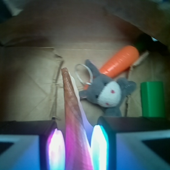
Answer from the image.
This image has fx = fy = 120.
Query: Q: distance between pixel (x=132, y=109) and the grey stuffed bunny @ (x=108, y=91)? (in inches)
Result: 2.7
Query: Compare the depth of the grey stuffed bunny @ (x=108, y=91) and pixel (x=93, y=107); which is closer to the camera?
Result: grey stuffed bunny @ (x=108, y=91)
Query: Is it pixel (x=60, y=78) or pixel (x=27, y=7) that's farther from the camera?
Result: pixel (x=60, y=78)
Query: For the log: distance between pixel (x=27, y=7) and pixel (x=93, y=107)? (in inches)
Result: 5.6
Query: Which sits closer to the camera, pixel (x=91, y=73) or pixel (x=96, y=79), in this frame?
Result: pixel (x=96, y=79)
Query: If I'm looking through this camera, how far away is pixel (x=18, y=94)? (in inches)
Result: 6.3
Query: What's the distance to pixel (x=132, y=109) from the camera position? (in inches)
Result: 7.0
